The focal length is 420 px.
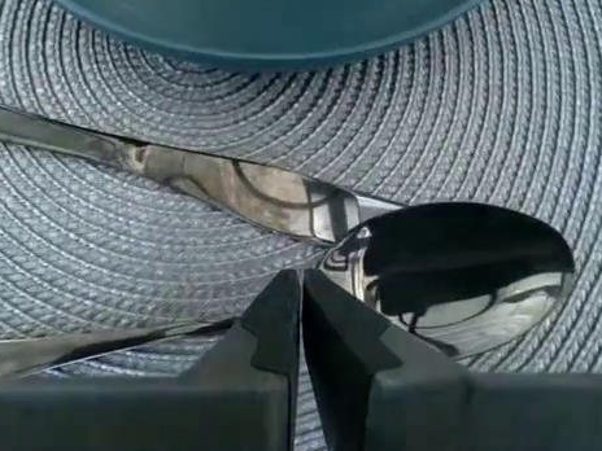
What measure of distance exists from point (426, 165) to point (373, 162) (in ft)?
0.060

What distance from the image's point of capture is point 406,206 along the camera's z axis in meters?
0.137

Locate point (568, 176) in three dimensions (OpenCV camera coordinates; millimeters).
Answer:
(91, -17, 152)

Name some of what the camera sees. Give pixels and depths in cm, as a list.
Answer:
- spoon (456, 268): 13.6 cm

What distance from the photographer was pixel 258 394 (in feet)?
0.112

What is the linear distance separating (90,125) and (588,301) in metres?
0.169

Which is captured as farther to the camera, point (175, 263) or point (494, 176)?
point (494, 176)

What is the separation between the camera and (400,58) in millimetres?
153

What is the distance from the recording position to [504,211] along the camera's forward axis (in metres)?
0.143

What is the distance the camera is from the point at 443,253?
0.137m

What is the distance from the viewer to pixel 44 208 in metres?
0.122

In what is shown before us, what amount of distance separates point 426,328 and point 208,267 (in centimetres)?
6.7

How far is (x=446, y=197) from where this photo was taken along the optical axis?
14.3 centimetres

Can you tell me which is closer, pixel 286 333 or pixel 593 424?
pixel 593 424

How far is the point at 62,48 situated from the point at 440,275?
145 millimetres

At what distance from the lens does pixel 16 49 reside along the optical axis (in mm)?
131

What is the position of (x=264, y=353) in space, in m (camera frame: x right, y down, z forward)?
(-0.006, 0.019, 0.064)

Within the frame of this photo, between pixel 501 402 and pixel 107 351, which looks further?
pixel 107 351
